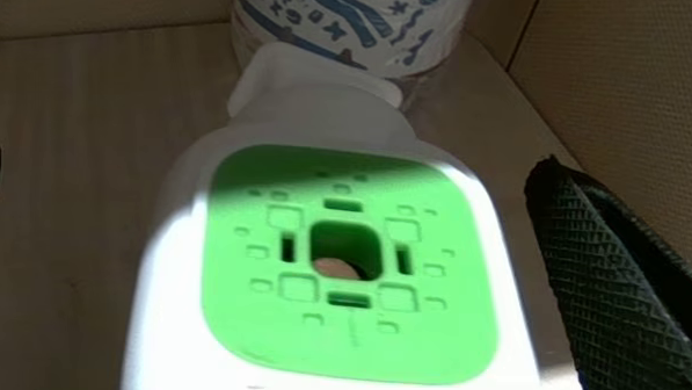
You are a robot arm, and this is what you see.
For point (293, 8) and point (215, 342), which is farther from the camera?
point (293, 8)
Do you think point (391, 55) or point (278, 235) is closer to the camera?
point (278, 235)
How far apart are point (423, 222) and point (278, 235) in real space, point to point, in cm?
about 1.8 centimeters
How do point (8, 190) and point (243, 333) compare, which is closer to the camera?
point (243, 333)
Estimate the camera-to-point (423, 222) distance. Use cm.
about 9.1 centimeters
